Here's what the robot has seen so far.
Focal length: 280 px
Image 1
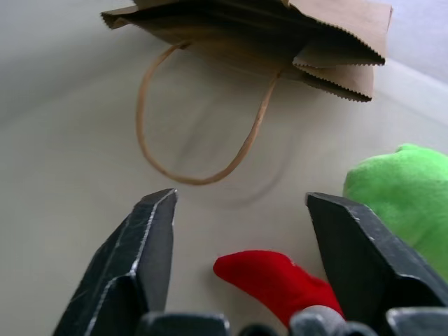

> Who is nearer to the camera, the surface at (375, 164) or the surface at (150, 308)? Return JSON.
{"estimate": "surface at (150, 308)"}
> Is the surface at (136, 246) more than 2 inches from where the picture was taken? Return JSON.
{"estimate": true}
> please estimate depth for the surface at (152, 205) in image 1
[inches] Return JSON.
{"estimate_in": 3.0}
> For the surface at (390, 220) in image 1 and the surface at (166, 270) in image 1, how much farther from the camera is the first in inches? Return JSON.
{"estimate_in": 1.9}
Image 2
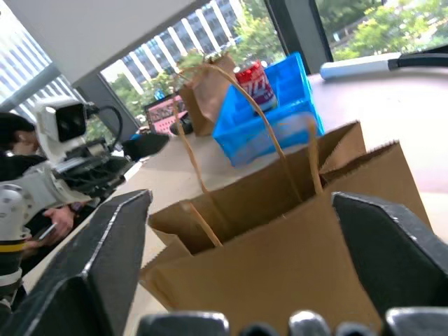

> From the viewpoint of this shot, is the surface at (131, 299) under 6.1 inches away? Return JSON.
{"estimate": true}
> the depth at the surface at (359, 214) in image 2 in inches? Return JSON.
{"estimate_in": 3.4}
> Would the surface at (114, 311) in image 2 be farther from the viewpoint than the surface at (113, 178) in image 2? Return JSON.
{"estimate": false}
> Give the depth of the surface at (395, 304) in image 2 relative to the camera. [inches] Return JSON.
{"estimate_in": 2.9}
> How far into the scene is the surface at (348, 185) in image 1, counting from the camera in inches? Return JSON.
{"estimate_in": 5.5}
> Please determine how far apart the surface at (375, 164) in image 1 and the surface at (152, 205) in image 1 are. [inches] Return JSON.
{"estimate_in": 4.5}
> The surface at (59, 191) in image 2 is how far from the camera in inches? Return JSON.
{"estimate_in": 11.7}
